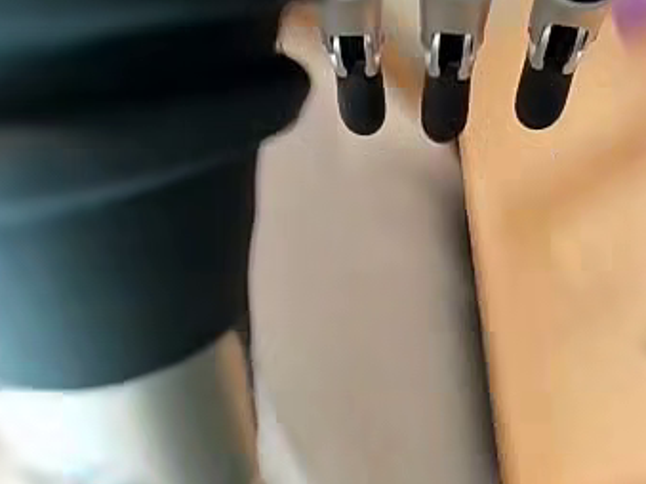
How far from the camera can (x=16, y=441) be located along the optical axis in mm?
88

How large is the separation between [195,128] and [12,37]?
16 millimetres

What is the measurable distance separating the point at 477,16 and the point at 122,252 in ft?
0.34

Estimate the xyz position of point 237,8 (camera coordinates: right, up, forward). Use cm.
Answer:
(-0.8, 2.2, 5.6)

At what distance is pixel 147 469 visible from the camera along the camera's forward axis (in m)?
0.09

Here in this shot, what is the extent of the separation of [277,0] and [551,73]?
10.1 centimetres

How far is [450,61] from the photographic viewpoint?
0.15m

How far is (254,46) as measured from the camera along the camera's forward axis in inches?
2.42

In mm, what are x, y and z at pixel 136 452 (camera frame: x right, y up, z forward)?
(-26, -30, 87)

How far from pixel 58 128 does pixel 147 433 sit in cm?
4.6

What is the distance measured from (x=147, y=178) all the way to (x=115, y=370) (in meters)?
0.03

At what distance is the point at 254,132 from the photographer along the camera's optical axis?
6.5 cm

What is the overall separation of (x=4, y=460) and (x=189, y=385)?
13.1cm

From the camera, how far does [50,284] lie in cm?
6.7

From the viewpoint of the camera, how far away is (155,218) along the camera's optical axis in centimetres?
6.7

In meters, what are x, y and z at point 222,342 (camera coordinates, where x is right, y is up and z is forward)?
(-0.014, -0.014, 0.082)

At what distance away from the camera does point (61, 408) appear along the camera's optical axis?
0.08 m

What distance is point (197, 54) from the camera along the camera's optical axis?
2.31 inches
